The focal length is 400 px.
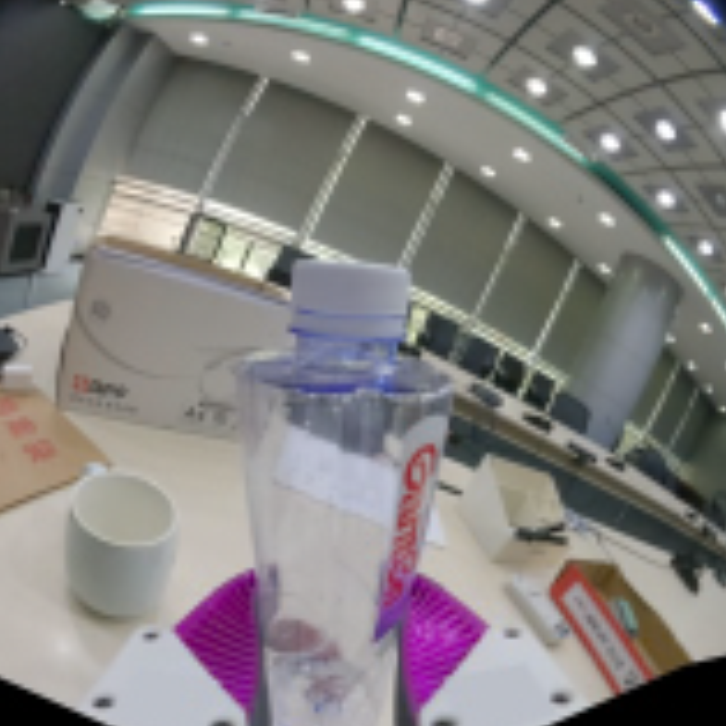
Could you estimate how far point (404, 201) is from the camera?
16.778 feet

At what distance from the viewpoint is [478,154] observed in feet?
13.817

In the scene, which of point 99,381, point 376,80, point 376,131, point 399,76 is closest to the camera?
point 99,381

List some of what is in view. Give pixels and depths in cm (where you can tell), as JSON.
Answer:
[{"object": "small white cup", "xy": [117, 543], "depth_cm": 20.2}, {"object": "clear plastic water bottle", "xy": [335, 501]}, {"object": "white printed box", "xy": [182, 339], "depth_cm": 48.5}]

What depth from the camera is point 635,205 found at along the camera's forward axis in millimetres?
3081

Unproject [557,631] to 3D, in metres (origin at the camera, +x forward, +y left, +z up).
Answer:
(0.429, -0.290, -0.366)

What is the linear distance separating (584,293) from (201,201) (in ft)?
19.830

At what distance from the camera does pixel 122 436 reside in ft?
1.496

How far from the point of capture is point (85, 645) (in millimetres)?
188

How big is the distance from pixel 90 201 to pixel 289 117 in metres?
2.630

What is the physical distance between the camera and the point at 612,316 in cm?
417.0

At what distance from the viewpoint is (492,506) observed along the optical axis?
63.6 cm

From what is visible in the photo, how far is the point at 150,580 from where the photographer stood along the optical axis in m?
0.228

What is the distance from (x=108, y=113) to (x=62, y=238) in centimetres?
151.4

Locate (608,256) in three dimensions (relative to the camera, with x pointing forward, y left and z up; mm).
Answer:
(4845, -3511, 1625)

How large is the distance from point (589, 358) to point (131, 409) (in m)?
4.898

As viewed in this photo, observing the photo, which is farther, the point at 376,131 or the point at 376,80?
the point at 376,131

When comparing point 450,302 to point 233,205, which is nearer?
point 233,205
